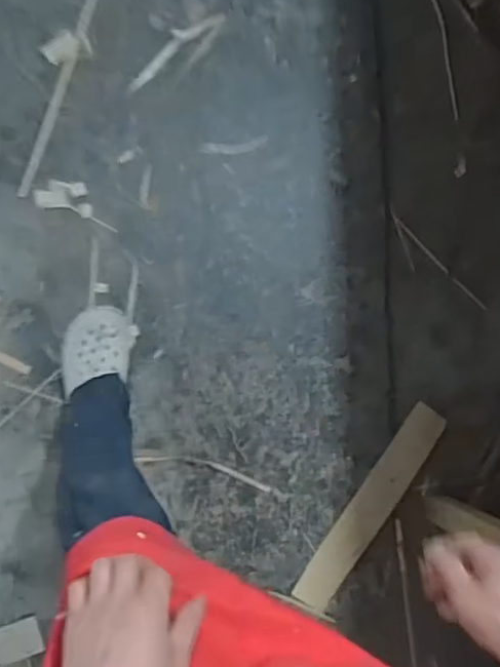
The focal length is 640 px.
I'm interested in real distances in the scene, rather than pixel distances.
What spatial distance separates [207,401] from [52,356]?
0.283 meters

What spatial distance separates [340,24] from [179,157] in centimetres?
38.5

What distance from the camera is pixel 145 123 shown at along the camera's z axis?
1150 millimetres

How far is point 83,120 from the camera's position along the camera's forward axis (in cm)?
112.2

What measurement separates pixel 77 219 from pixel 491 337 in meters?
0.820

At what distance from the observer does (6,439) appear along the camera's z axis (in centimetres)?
107.8

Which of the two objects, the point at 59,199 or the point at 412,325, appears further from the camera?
the point at 412,325

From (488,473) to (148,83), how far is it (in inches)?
37.79

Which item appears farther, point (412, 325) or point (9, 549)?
point (412, 325)

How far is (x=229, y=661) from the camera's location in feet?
1.740

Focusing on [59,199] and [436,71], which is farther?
[436,71]

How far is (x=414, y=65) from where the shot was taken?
1224 mm

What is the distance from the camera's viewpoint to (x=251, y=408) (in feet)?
3.838

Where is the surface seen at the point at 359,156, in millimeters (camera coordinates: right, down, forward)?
(203, -326, 1212)

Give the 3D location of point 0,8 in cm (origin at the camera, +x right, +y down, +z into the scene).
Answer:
(-42.4, -55.0, 110.9)

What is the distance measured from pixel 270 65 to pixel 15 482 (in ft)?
2.835

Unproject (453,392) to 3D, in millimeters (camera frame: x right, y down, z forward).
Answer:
(398, 117, 1259)

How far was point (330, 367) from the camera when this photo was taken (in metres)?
1.202

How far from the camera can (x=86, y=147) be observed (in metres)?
1.124

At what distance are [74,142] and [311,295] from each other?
498 millimetres

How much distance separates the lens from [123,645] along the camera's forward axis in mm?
473
